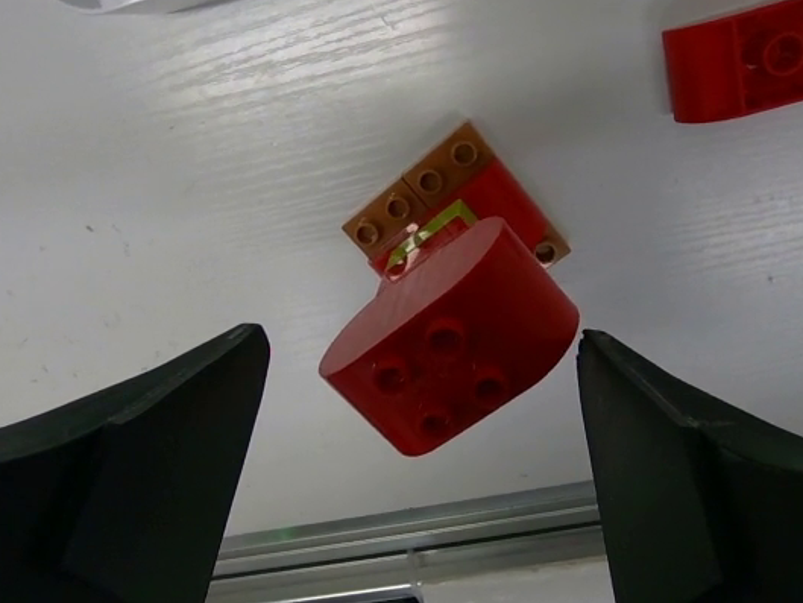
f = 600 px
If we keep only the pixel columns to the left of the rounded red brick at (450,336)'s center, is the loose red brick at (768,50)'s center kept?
no

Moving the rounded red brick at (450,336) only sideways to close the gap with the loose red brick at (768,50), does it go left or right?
right

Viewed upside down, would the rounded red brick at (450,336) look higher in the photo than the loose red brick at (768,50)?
yes

